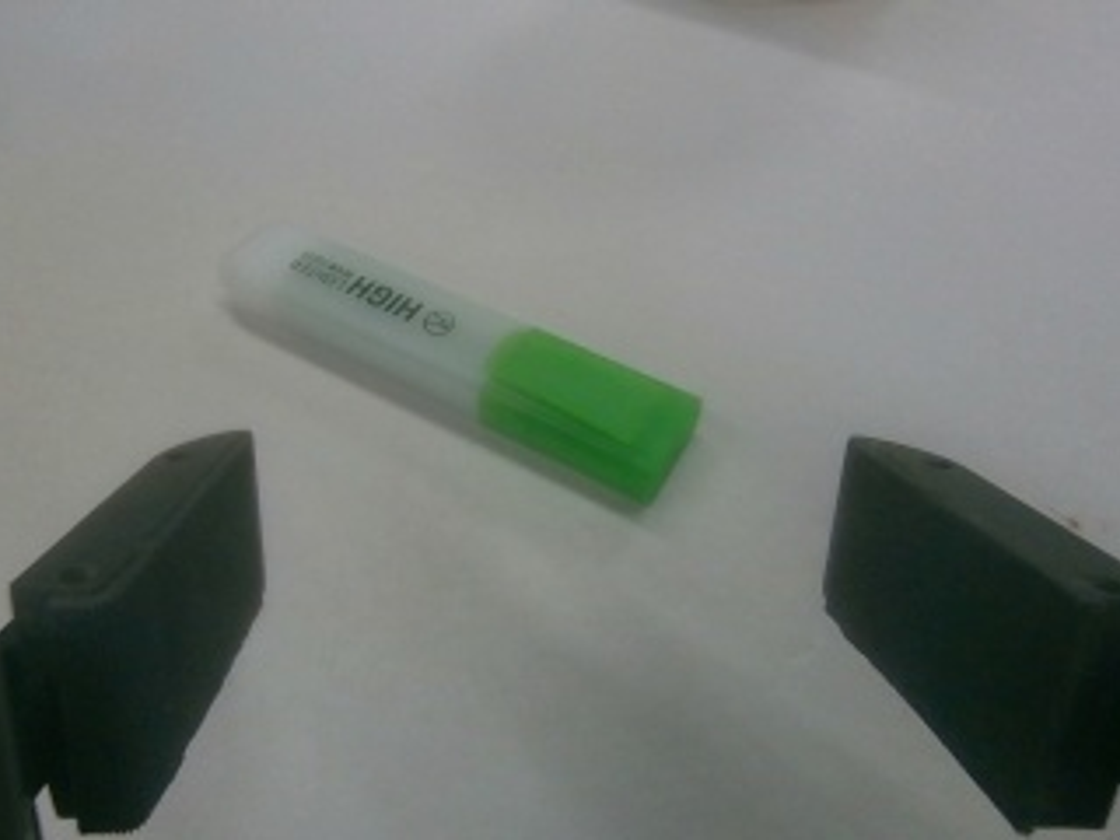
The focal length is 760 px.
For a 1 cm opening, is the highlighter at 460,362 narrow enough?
no
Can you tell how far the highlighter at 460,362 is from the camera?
16.7 cm
